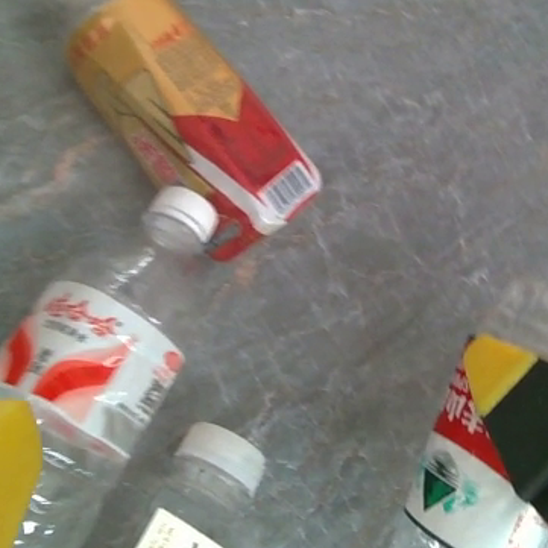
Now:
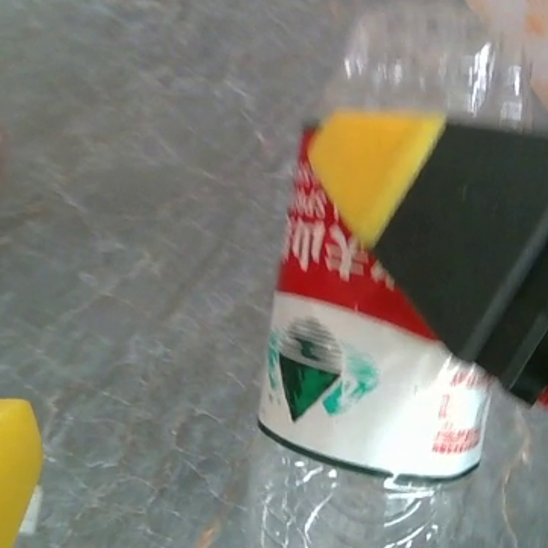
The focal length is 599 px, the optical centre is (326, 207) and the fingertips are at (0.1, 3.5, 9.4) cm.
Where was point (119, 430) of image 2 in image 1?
[304, 442]
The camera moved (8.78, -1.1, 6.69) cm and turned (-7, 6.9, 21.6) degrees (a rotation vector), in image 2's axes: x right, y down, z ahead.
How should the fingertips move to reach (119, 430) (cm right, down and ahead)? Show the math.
In image 1: (304, 442)
Lens distortion: small
Corrected for the turn = (304, 442) rotated by (7, -6.9, -21.6) degrees = (307, 368)
Shift in x = 307 - 119 = 188 px
Pixels from centre = 307 - 326 = -19 px
Depth = (focal length · move right - pixels from centre · move ahead) / shift = (599 · 8.78 - (-19) · 6.69) / 188 = (5259.22 - (-127.11)) / 188 = 5386.33 / 188 = 28.7 cm
Right of the camera = (x - centre x) · depth / focal length = (119 - 326) · 28.7 / 599 = -9.9 cm
Down from the camera = (y - centre y) · depth / focal length = (430 - 207) · 28.7 / 599 = 10.7 cm
Offset = (right, down, depth) - fingertips = (-9.9, 10.7, 28.7) - (0.1, 3.5, 9.4) = (-10.0, 7.2, 19.3) cm
Between the fingers? no
